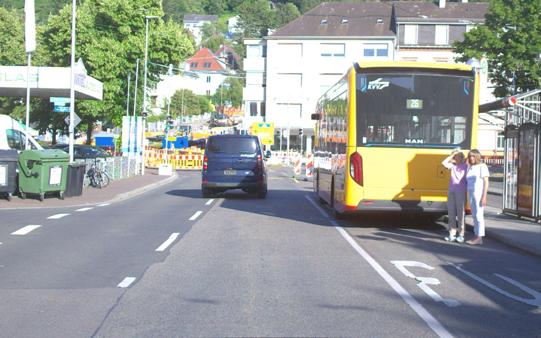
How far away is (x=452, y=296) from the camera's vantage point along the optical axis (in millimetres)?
10599

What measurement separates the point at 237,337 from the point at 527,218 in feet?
47.5

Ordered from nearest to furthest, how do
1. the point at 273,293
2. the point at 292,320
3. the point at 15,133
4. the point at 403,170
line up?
the point at 292,320 → the point at 273,293 → the point at 403,170 → the point at 15,133

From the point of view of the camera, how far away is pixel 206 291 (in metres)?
10.7

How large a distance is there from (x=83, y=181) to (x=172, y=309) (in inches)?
814

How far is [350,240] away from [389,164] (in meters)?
2.40

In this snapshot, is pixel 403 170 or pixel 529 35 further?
pixel 529 35

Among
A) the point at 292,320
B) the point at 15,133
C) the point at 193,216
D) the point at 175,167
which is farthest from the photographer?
the point at 175,167

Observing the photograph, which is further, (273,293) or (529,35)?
(529,35)

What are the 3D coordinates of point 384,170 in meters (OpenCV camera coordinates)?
(2.19, 0.09, 18.35)

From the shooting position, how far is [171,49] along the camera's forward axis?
62176 millimetres

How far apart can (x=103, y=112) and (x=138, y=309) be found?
51.9 m

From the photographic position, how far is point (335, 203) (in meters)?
22.9

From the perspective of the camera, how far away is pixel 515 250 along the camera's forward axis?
1576cm

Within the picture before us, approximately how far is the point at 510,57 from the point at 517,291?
4724 cm

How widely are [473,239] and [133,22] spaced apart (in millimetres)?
46797

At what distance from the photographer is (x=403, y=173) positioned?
18.3 m

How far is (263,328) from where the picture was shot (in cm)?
849

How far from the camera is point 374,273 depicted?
12.3m

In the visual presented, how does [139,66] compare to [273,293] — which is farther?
[139,66]

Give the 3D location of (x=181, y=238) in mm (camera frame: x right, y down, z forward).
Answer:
(-1493, 1251, 16582)

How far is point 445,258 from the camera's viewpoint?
14379mm

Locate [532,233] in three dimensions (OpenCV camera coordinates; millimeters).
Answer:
(4740, 1212, 17310)
